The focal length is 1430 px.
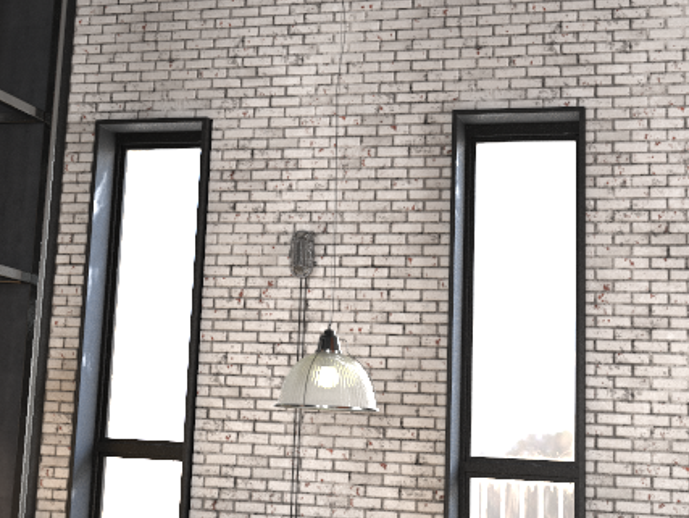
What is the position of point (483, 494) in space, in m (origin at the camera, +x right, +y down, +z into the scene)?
(0.83, 1.40, 8.83)

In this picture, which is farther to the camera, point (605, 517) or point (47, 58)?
point (605, 517)

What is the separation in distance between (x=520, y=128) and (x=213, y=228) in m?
2.05

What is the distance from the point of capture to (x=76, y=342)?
9345 millimetres

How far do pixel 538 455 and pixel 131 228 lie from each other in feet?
10.1

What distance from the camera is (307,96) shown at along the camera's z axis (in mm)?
9156

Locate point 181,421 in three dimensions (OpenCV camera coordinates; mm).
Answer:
(-1064, 1056, 9404)

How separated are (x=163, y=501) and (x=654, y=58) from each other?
164 inches

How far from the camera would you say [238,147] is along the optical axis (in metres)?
9.24

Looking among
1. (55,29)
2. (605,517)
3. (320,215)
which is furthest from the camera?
(320,215)

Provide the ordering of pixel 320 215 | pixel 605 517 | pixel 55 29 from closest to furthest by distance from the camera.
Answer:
pixel 55 29, pixel 605 517, pixel 320 215

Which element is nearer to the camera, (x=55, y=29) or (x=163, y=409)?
(x=55, y=29)

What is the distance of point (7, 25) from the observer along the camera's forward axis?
561 centimetres

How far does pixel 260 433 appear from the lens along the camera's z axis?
8.94 meters

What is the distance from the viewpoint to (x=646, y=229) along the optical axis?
847cm

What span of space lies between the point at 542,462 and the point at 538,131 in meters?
2.00

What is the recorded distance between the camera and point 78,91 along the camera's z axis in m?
9.60

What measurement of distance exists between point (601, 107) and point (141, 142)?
3.10 meters

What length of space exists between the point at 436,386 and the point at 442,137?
59.7 inches

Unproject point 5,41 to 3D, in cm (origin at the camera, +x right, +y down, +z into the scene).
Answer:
(-135, -87, 560)

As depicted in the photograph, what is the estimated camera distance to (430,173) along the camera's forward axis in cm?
886

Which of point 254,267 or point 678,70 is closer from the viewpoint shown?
point 678,70

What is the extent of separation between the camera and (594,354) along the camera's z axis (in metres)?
8.46
